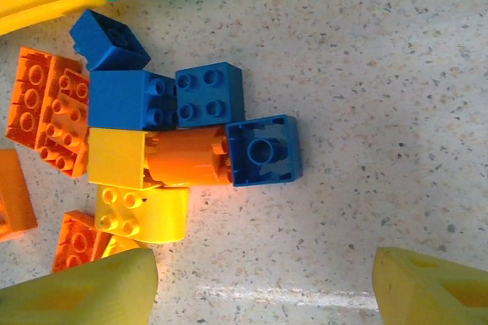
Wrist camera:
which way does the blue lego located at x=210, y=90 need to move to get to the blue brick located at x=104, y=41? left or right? left
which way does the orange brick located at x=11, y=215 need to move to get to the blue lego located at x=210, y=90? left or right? right
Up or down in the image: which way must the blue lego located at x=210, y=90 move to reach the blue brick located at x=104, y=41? up
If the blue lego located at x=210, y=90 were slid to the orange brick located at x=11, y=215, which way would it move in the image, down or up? down
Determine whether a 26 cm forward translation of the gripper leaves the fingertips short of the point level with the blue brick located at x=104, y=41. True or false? False.
